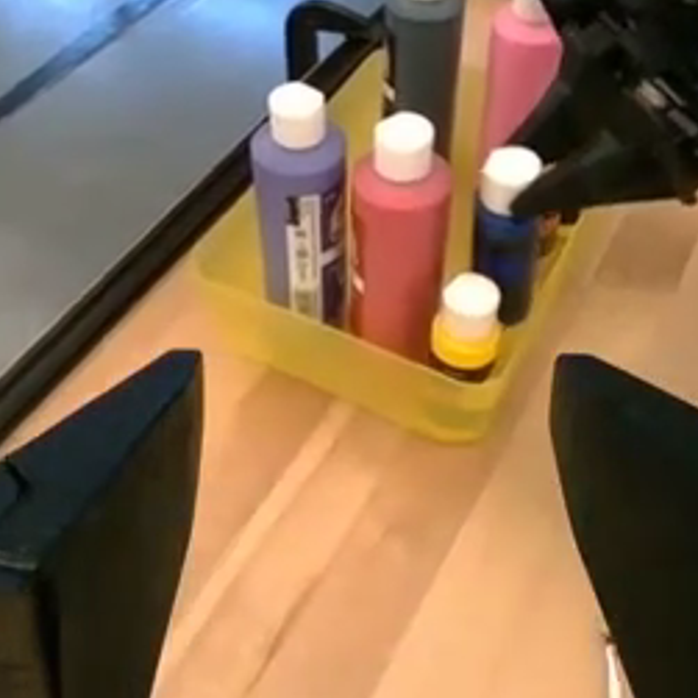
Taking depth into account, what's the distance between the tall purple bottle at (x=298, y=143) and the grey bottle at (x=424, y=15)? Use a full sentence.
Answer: Measured in 3D, the distance from the tall purple bottle at (x=298, y=143) to the grey bottle at (x=424, y=15) is 15.4cm.
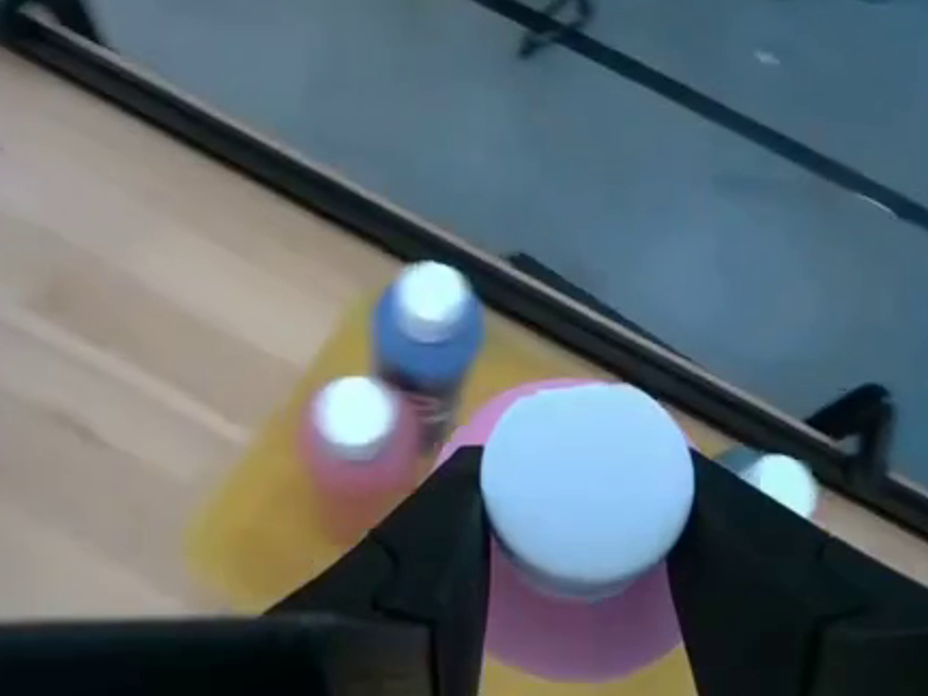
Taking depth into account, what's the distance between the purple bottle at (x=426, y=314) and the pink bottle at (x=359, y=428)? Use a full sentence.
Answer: Measured in 3D, the distance from the purple bottle at (x=426, y=314) to the pink bottle at (x=359, y=428) is 5.4cm.
